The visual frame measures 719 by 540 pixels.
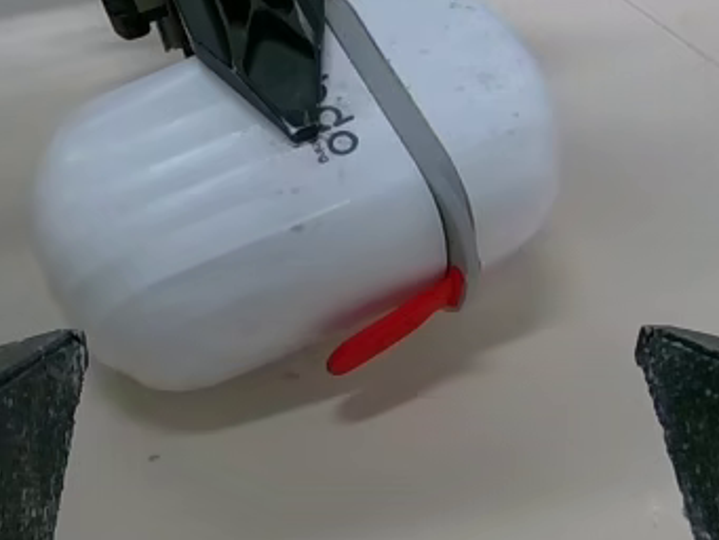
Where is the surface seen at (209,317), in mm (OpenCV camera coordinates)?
(-28, 9, 151)

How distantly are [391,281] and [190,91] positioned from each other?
0.177ft

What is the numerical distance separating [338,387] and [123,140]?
0.07 meters

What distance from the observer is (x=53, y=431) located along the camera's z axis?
0.293 ft

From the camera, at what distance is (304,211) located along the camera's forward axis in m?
0.15

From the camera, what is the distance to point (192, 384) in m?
0.16

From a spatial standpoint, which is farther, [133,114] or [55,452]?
[133,114]

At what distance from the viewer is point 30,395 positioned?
0.263 ft

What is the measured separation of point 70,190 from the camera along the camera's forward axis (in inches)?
5.98

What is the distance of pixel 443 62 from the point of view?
0.16 meters

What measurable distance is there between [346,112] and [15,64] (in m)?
0.16

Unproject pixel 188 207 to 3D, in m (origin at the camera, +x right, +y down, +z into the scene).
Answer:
(-0.031, -0.011, 0.149)

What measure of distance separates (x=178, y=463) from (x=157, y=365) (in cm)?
2.5

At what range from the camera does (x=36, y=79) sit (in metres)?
0.26

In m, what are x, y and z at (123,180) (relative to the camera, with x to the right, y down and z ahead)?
(-0.044, -0.017, 0.151)

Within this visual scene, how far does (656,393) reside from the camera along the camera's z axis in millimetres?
106

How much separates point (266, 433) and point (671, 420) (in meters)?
0.09

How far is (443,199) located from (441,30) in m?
0.04

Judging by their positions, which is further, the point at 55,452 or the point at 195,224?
the point at 195,224

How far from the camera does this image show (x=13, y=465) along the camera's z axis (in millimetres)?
75
